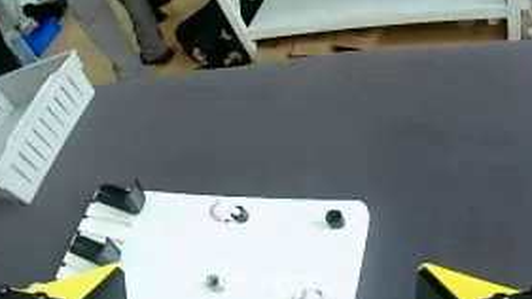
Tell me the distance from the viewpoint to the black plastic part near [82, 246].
Around 33.6 cm.
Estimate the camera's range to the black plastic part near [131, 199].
Roughly 35.5 cm from the viewpoint.
